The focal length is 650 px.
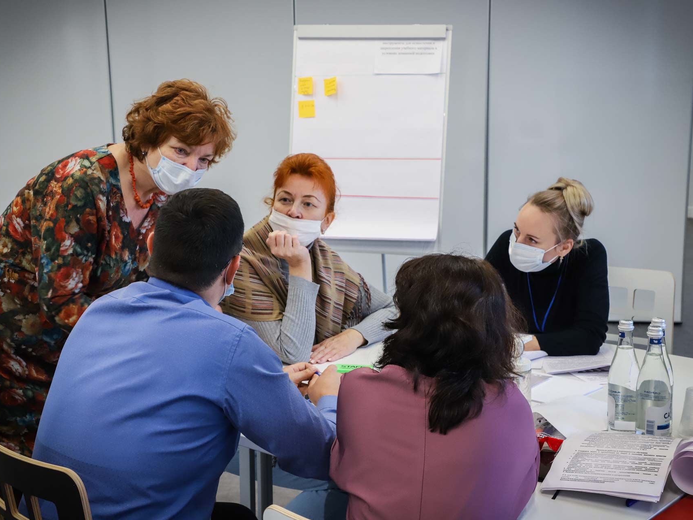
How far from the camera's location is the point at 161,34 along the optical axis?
430 centimetres

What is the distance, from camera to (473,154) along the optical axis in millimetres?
4166

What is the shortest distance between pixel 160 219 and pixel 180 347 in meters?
0.28

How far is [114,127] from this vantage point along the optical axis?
4517mm

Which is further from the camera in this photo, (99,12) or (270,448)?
(99,12)

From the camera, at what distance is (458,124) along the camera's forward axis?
415 centimetres

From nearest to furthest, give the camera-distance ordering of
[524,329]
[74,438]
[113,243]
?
[74,438] → [524,329] → [113,243]

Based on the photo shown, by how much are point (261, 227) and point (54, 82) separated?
316 centimetres

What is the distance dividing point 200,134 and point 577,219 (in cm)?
125

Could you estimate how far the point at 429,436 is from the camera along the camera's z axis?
1080 millimetres

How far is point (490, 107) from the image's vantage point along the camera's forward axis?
13.5ft

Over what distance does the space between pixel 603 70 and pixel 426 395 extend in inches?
140

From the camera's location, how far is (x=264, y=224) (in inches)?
83.5

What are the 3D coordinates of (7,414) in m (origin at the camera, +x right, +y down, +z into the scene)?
(-1.05, 0.48, 2.02)

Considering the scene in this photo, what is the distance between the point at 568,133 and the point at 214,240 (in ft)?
11.2

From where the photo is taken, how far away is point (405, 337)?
45.4 inches

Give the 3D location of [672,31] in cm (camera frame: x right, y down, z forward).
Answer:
(196, -138, 396)

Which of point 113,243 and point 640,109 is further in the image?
point 640,109

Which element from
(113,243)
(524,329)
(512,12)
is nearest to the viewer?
(524,329)

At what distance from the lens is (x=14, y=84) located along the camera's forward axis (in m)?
4.53

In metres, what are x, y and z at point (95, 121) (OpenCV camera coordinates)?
(-1.74, -0.96, 4.51)

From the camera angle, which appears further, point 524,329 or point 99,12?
point 99,12

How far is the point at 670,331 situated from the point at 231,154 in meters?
3.02
